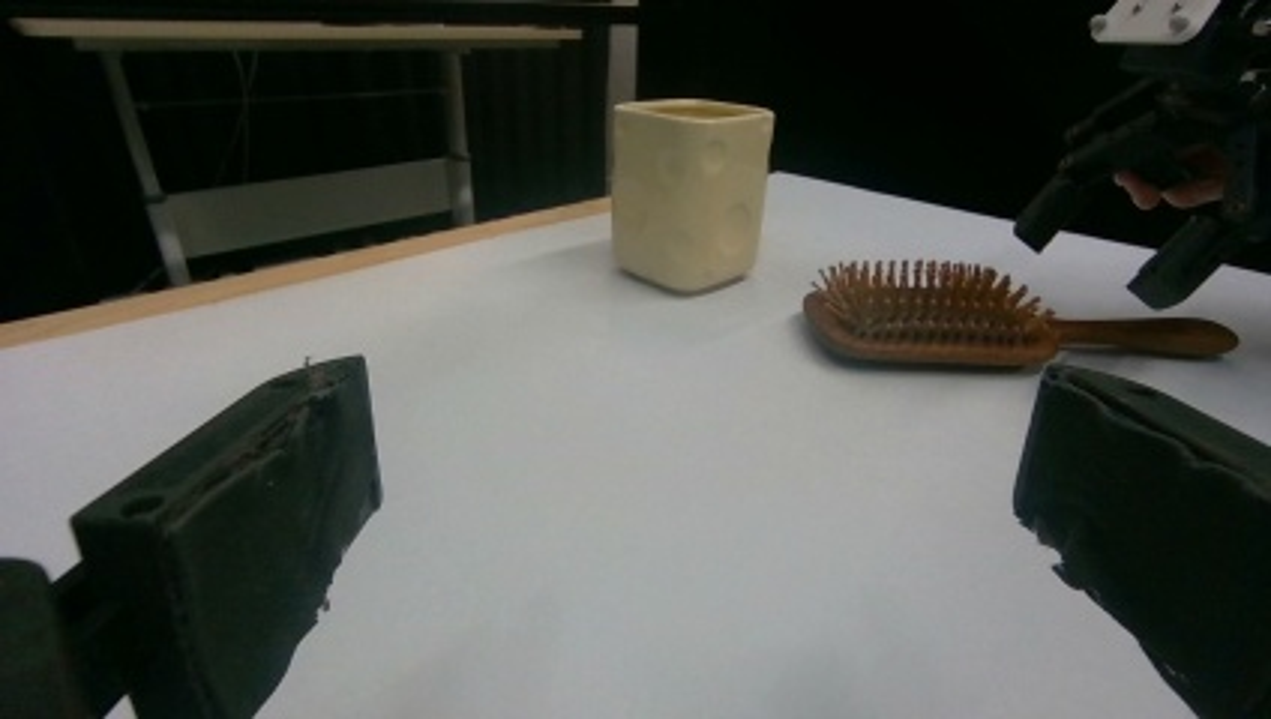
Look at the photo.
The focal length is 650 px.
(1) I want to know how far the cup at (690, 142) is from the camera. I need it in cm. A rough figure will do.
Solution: Estimated at 37 cm.
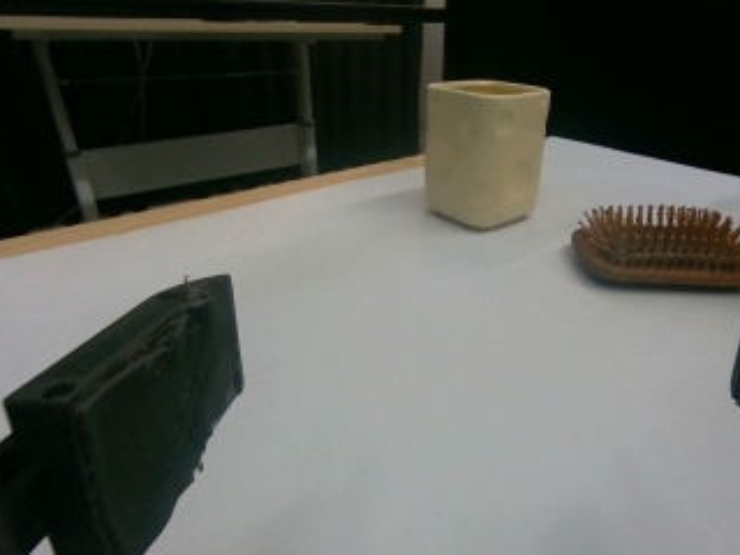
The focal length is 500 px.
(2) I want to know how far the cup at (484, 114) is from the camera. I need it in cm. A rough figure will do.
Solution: Estimated at 37 cm.
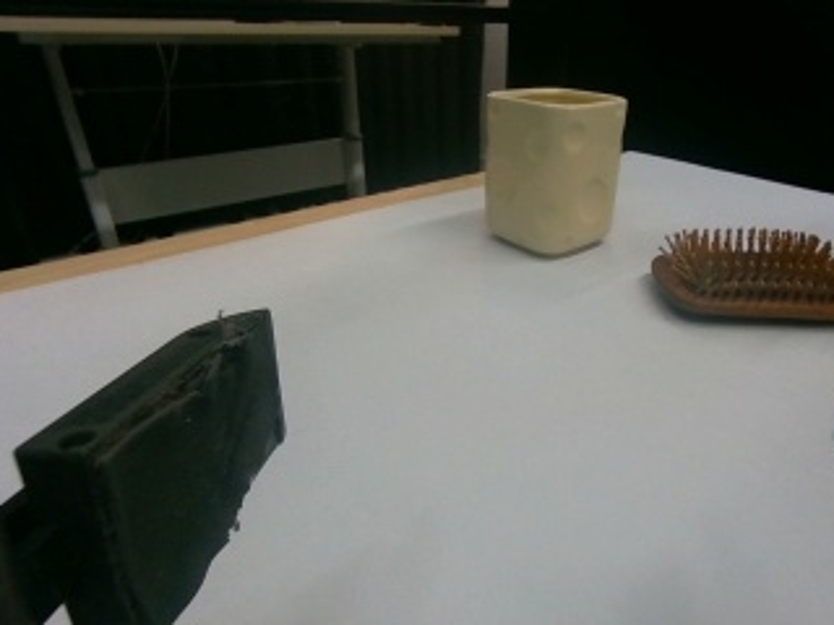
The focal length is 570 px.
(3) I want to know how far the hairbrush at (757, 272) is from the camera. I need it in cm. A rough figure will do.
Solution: Estimated at 35 cm.
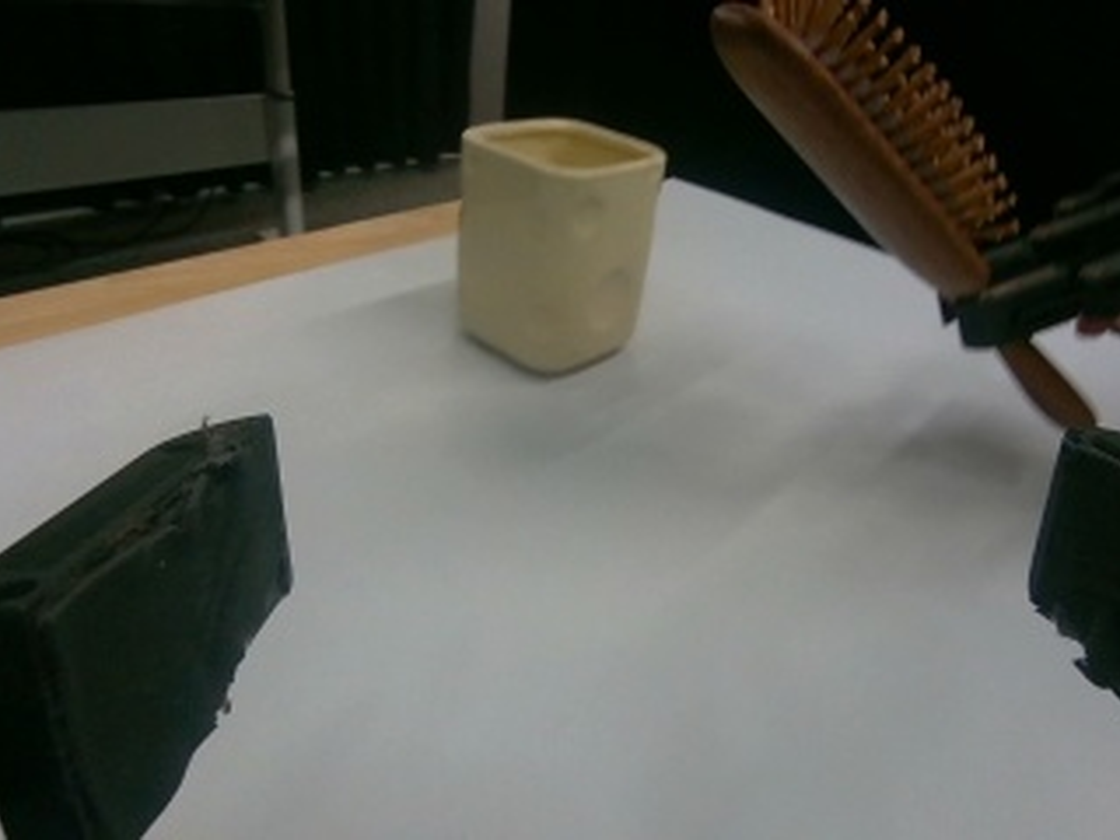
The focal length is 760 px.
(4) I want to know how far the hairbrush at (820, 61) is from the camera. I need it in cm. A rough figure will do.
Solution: Estimated at 25 cm.
